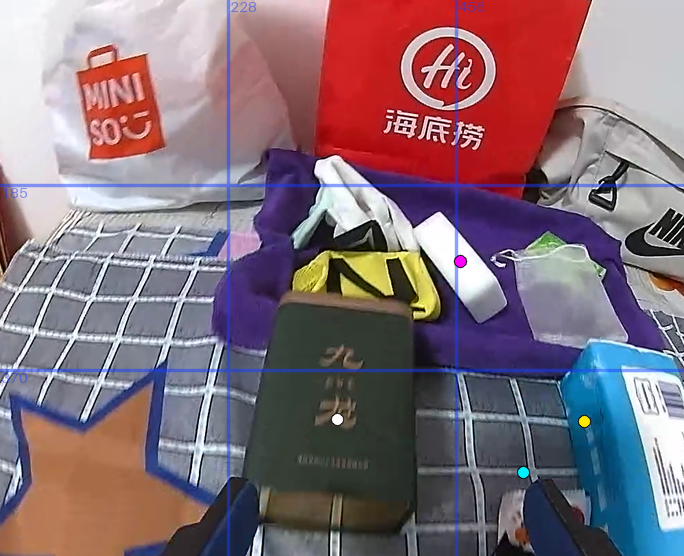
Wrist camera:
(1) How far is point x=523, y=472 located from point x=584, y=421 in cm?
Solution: Around 5.6 cm.
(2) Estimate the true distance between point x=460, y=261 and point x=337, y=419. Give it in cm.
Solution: Around 16.6 cm.
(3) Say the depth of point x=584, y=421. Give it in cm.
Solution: Around 23.6 cm.
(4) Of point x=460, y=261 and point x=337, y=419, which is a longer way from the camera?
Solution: Point x=460, y=261.
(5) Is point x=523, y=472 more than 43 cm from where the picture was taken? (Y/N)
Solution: N.
